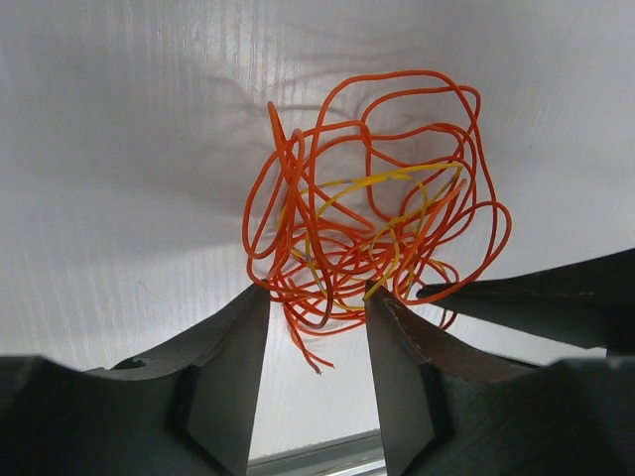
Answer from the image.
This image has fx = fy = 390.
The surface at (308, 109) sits 0.152 meters from the camera.
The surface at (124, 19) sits 0.120 meters from the camera.
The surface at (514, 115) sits 0.187 meters from the camera.
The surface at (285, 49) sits 0.139 meters from the camera.
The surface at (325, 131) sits 0.158 meters from the camera.
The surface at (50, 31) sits 0.116 meters from the camera.
